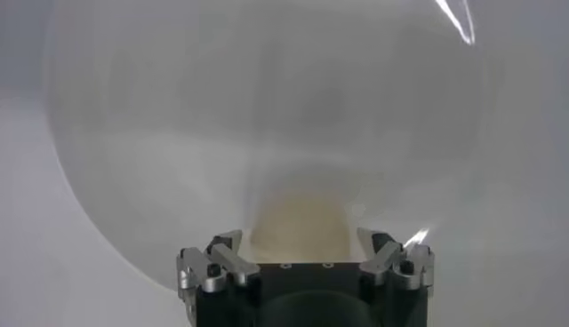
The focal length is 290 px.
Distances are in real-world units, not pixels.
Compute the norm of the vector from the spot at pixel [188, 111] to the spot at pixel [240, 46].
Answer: ~0.060 m.
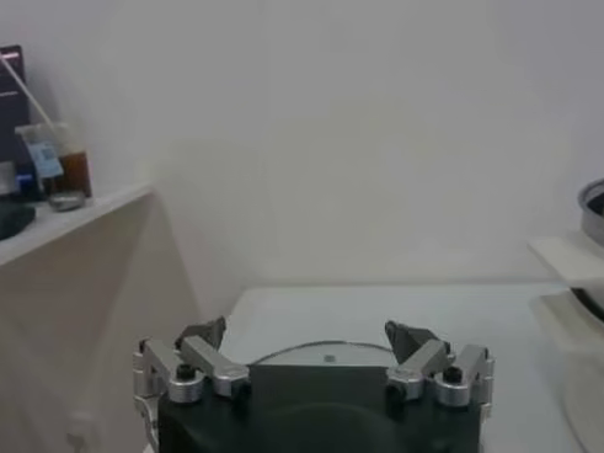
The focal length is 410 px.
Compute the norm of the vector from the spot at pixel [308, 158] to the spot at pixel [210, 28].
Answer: ~0.253 m.
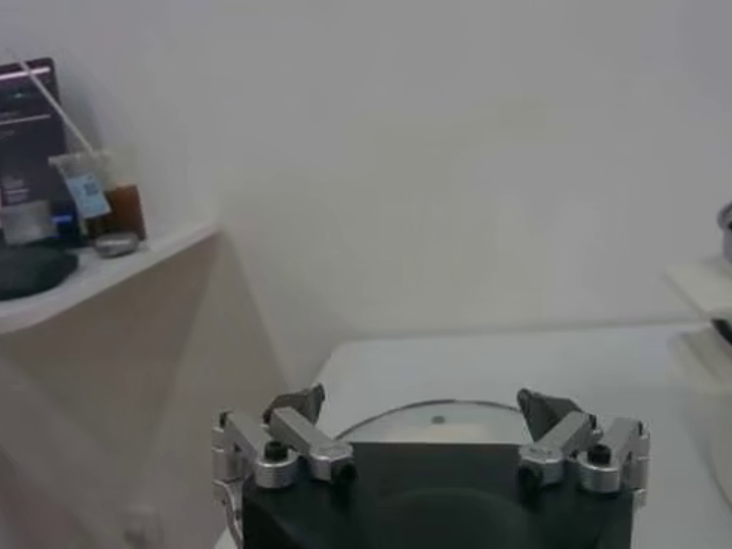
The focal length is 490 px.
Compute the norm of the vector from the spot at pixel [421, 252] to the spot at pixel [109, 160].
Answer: ~0.428 m.
